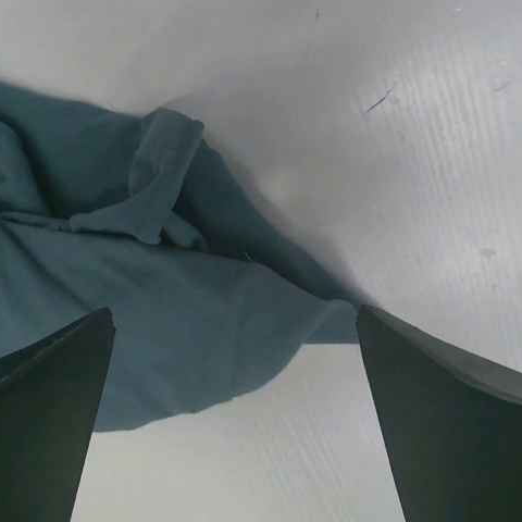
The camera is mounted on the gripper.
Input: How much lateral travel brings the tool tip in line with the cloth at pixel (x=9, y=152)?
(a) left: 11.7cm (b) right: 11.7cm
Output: a
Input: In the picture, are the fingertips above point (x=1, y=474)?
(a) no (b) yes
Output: b
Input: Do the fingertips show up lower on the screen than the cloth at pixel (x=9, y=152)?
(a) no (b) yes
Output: b
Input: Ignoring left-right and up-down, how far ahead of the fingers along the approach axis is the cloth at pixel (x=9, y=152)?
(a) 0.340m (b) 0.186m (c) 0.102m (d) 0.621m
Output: c
